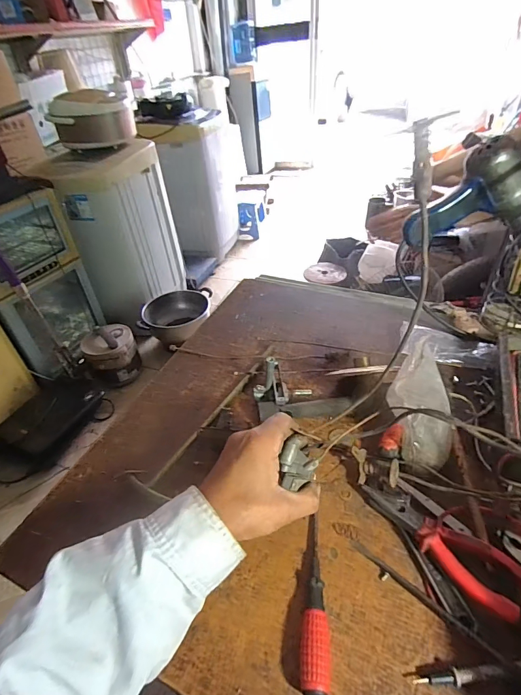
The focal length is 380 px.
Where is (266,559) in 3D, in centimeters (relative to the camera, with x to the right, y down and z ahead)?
(0.4, 20.5, 35.7)

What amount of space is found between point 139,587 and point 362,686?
0.190 metres

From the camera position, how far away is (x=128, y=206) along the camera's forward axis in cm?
157.0

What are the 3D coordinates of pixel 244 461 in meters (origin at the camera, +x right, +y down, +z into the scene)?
(-0.015, 0.097, 0.318)

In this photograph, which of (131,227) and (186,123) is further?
(186,123)

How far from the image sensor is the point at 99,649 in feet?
0.852

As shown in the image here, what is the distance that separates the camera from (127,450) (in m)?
0.460

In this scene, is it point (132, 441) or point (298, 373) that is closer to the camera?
point (132, 441)

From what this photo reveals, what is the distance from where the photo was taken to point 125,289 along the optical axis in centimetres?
165.9

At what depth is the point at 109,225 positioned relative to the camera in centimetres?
153.3

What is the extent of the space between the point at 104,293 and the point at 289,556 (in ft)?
4.925

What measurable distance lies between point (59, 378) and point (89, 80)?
167.4 cm

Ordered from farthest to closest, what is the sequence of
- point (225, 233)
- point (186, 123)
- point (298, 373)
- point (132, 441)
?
point (225, 233)
point (186, 123)
point (298, 373)
point (132, 441)

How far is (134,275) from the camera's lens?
167.4 cm

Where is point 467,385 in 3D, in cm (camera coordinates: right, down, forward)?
(27.1, 5.2, 52.0)

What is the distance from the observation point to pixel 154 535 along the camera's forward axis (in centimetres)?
28.3

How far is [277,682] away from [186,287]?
1.945m

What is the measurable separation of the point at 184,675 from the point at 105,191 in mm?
1563

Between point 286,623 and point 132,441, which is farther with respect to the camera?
point 132,441

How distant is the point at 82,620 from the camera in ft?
0.860

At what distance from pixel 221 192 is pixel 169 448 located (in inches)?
82.33

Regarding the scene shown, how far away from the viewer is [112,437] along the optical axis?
0.466 metres

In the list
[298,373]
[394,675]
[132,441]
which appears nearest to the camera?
[394,675]
